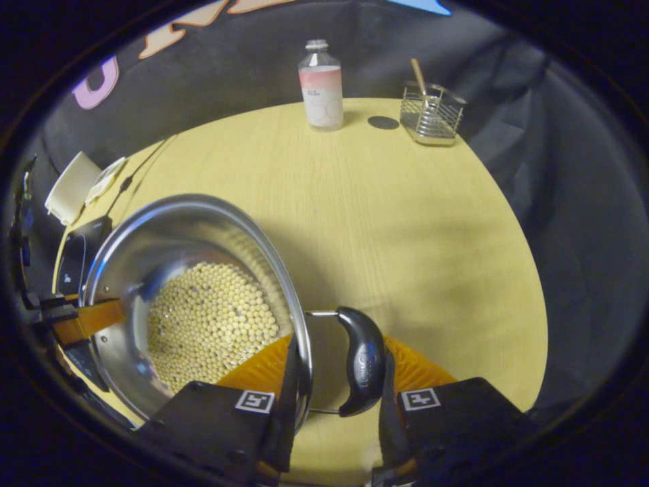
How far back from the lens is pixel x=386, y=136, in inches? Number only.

12.1

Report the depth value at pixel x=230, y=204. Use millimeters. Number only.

153

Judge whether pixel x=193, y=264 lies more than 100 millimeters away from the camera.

yep

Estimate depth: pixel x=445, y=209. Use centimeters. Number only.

23.5

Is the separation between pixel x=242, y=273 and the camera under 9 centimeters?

nope

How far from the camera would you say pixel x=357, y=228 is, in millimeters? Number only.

227

